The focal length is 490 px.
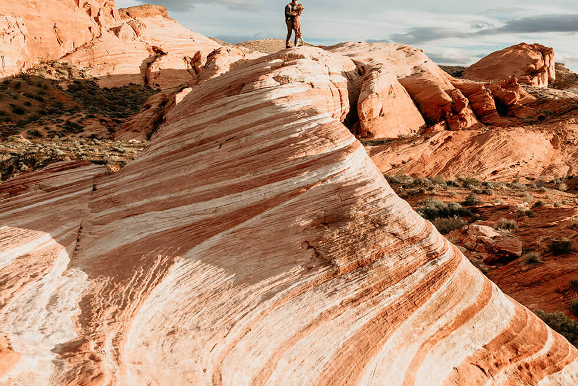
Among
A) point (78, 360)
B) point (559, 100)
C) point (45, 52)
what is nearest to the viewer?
point (78, 360)

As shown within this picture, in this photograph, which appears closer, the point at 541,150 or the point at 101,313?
the point at 101,313

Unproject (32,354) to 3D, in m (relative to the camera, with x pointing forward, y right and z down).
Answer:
(4.45, -2.35, 1.49)

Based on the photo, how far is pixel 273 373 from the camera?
5224 millimetres

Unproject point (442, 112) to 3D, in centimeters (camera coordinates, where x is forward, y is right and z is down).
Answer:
(3359, 1062, -549)

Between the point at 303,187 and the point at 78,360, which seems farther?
the point at 303,187

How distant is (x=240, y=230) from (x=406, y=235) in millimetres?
2498

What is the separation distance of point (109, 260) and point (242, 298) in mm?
2160

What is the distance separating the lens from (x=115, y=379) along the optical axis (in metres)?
4.25

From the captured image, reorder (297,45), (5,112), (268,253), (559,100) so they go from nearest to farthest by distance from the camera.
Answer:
1. (268,253)
2. (297,45)
3. (559,100)
4. (5,112)

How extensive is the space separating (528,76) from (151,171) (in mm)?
47940

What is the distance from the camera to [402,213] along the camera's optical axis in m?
7.57

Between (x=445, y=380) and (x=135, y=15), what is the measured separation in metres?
66.1

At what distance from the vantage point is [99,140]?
1325 inches

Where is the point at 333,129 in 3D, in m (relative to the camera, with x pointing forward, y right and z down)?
(8.90, 0.83, -1.13)

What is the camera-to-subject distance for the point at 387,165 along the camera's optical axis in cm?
2765

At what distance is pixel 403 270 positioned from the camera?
6.79 metres

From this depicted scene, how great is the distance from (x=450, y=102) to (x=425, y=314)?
29.8 m

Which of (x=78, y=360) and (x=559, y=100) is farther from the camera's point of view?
(x=559, y=100)

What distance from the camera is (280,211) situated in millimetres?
7436

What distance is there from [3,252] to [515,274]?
12.9 m

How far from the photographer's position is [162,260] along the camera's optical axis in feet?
22.2

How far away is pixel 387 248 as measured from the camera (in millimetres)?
6960
